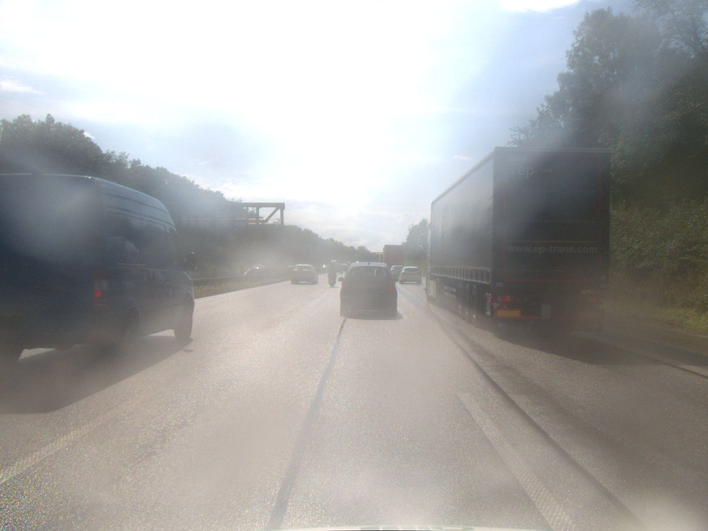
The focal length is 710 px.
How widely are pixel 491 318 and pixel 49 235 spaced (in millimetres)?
9133

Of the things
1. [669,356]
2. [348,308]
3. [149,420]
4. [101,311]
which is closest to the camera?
[149,420]

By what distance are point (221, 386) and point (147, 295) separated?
311 centimetres

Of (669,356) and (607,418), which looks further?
(669,356)

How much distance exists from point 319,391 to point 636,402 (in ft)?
12.2

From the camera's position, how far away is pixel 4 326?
29.5 ft

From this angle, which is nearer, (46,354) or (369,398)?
(369,398)

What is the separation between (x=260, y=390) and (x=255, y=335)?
671cm

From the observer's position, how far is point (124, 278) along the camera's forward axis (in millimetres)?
10499

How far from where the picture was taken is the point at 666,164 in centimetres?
3739

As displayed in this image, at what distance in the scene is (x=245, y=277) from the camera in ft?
154

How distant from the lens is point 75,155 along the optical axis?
7966 centimetres

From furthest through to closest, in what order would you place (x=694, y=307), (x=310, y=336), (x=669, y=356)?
(x=694, y=307) > (x=310, y=336) > (x=669, y=356)

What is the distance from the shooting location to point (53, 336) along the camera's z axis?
900 cm

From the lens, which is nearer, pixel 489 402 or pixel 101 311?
pixel 489 402

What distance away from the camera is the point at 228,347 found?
43.7ft

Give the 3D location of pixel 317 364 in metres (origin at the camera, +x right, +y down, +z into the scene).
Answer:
(-0.56, 1.45, 11.07)

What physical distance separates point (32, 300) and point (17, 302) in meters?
0.20

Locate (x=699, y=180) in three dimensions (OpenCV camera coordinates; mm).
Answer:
(16642, -3904, 33784)

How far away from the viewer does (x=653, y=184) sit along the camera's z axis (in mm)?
43543

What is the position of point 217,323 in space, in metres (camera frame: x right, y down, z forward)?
(-3.44, 1.39, 18.19)

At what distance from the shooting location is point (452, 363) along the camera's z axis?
1133cm

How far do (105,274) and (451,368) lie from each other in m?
5.00
